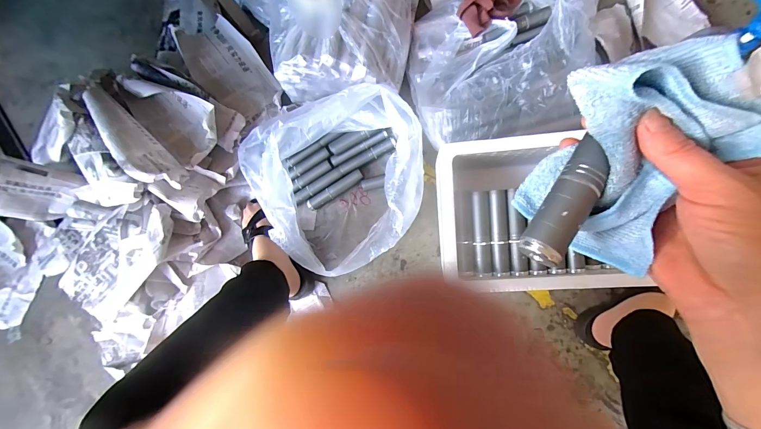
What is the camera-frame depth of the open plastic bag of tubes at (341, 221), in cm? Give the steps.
Opposite edges: (259, 204), (421, 129)
True size across the line of sight ≈ 34.9 cm
Size in the image = √((421 - 259)² + (204 - 129)²) = 179 px
Focal length ≈ 320 px
Distance = focal length · true size / size in the image = 320 · 34.9 / 179 = 62.4 cm
